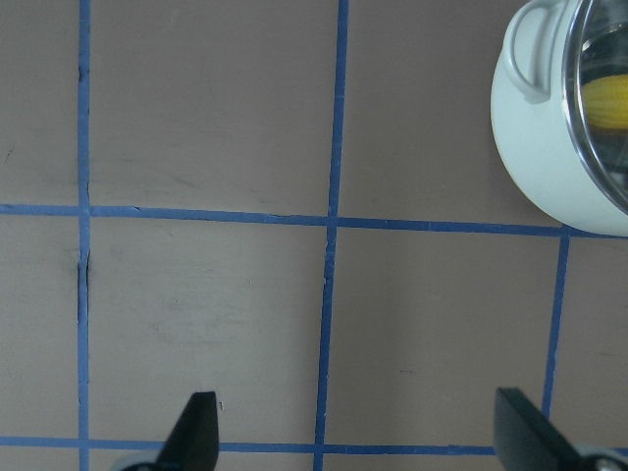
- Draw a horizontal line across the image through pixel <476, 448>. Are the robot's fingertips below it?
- No.
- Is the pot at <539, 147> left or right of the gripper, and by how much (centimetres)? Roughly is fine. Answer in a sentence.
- Measured sideways from the fingers, the position of the pot at <539, 147> is 16 centimeters right.
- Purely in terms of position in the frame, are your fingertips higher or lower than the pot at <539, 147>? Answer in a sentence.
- In the frame, the fingertips appear lower than the pot at <539, 147>.
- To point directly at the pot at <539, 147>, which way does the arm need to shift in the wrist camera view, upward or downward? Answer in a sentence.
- To aim directly at the pot at <539, 147>, the end effector must shift, in its own camera frame, up.
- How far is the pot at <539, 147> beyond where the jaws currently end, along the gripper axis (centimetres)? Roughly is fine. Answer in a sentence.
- Along the tool axis, the pot at <539, 147> sits beyond the tool tip by 21 centimeters.
